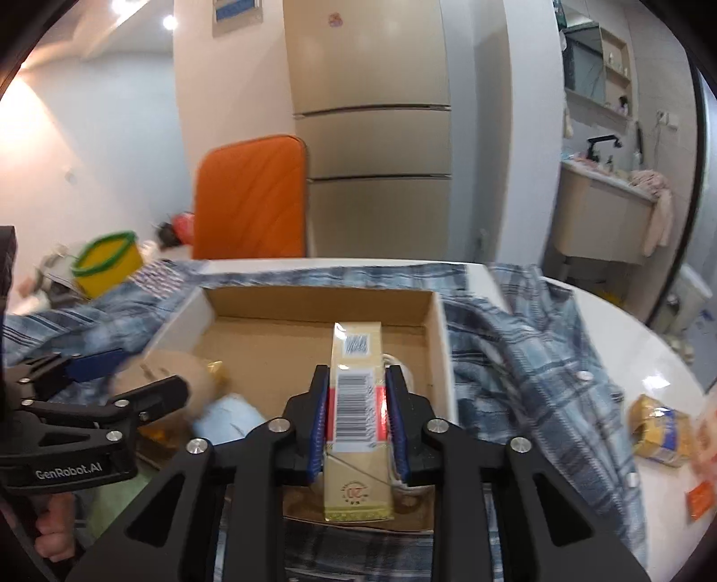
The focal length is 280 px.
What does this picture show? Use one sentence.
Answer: A black gripper holds a slim beige carton with a barcode in front of an open cardboard box on a table.
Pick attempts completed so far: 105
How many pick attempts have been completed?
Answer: 105 pick attempts have been completed.
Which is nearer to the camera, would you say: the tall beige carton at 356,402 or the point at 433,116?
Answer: the tall beige carton at 356,402
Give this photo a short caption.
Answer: Gripper holding a carton over a box
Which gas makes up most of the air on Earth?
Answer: Nitrogen
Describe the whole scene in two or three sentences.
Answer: In a home, a black gripper holds a narrow carton by an open box that sits on blue plaid cloth on a white table. Another black gripper reaches in from the left, marked GenRobot.AI. Behind the table are an orange chair, a tall beige fridge and a washbasin.
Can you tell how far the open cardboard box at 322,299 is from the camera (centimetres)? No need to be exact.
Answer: approximately 25 cm
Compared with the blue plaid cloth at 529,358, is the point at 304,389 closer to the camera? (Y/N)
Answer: N
